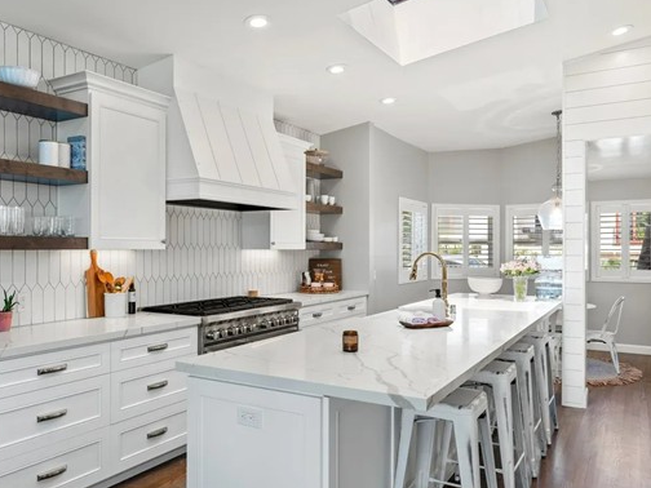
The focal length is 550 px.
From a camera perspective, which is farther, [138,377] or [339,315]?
[339,315]

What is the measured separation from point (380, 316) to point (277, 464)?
1788 millimetres

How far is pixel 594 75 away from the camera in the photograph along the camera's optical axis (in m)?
4.89

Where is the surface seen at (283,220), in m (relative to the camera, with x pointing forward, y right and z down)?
(5.06, -0.39, -0.22)

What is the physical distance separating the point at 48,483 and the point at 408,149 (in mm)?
5677

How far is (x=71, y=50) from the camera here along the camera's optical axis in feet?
11.3

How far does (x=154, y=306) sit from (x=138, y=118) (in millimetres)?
1349

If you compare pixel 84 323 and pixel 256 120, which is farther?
pixel 256 120

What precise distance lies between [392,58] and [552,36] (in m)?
1.23

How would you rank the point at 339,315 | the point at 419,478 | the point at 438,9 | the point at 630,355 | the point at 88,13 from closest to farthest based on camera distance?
the point at 419,478 < the point at 88,13 < the point at 438,9 < the point at 339,315 < the point at 630,355

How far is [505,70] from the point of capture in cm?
489

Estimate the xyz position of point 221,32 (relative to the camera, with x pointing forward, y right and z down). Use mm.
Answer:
(3582, -678, -1374)

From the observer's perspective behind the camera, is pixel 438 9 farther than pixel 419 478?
Yes

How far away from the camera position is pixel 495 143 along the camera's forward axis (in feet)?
24.6

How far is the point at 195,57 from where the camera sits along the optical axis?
3874 mm

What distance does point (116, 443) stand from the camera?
9.86ft

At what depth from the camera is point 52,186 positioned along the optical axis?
3.32 meters

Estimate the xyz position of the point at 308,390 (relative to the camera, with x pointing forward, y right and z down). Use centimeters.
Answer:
(183, -6, 49)

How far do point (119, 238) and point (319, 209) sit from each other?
2.64 meters

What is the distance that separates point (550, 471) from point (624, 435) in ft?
3.39

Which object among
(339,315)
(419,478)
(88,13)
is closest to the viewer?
(419,478)

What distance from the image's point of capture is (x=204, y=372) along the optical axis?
2026 millimetres

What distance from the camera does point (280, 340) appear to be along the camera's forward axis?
8.74ft
